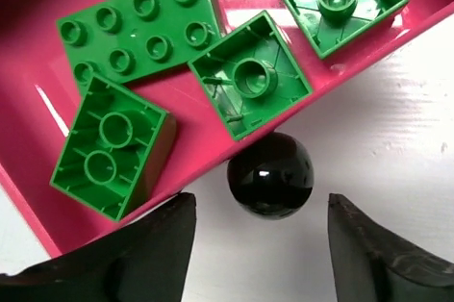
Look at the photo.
Prompt: Suppose each object is pasted where the other one was. Is the dark green studded plastic brick at <149, 30> now to the left or right of the small green square brick at <256, 84>?
Response: right

Prompt: Suppose this photo were printed on window glass so it reads correctly from indoors. Seen from indoors, is the dark green studded plastic brick at <149, 30> to the left or right of the small green square brick at <256, 84>?
Response: left

Prompt: Going from the top of the image toward the bottom, which do you get to later: the dark green studded plastic brick at <149, 30> or the small green square brick at <256, 84>?
Response: the small green square brick

